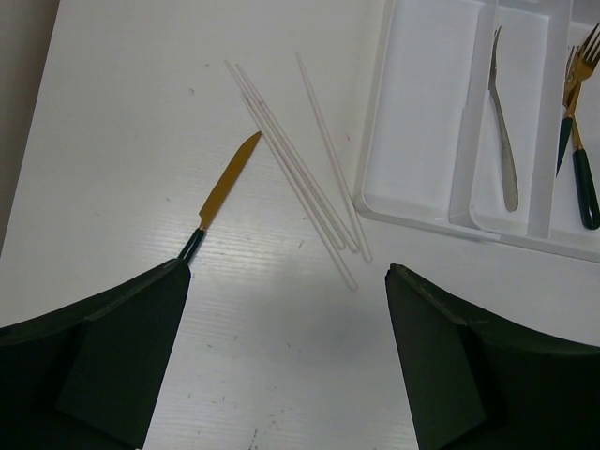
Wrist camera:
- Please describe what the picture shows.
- A dark two-fingered gripper is positioned above a white surface holding a gold knife with a dark handle and several thin translucent sticks, beside a white compartmented tray containing cutlery.
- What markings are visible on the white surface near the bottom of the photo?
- The surface bears small dark specks.
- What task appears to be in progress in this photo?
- Sorting utensils into a tray
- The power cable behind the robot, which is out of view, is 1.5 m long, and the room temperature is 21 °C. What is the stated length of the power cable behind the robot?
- The power cable is stated to be 1.5 m long.
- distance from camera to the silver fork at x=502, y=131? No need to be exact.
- 38 cm
